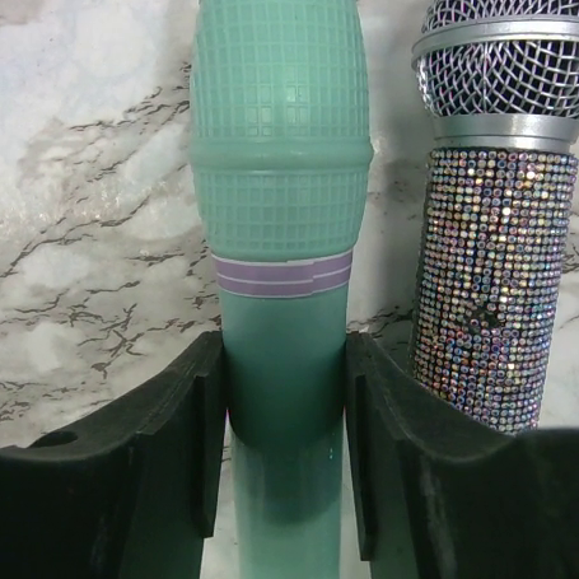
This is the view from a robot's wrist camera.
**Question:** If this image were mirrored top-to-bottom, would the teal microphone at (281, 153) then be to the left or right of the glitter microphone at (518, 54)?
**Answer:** left

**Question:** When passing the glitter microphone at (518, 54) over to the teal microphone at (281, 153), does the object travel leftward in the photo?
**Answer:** yes

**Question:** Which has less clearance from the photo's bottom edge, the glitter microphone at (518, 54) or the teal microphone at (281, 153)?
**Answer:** the teal microphone

